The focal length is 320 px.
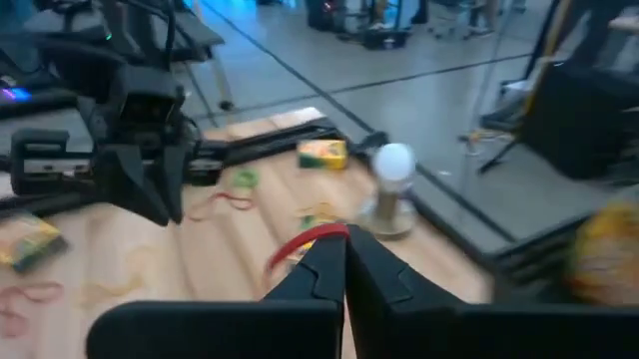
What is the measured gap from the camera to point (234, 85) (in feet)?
11.07

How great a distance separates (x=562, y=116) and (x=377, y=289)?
2.57m

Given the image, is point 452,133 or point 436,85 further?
point 436,85

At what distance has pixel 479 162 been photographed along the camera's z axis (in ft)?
7.30

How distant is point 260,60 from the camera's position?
4031mm

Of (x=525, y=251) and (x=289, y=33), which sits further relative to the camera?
(x=289, y=33)

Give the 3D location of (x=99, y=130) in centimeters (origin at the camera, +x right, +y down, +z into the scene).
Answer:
(-19.7, -4.7, 29.1)

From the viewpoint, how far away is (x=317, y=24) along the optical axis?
5099 mm

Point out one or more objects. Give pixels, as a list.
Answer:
- red rubber band (321, 230)

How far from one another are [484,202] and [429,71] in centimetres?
235.5

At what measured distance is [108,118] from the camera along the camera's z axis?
0.30 meters

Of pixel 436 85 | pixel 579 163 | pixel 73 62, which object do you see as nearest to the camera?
pixel 73 62

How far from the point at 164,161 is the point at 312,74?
3533mm

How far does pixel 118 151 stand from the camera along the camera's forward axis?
0.892 ft

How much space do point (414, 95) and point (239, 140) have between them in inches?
109.58

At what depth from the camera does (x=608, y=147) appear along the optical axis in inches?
76.95

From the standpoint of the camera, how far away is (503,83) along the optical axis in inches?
130.27

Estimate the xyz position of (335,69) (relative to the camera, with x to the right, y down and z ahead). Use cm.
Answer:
(23.1, -132.2, 378.9)
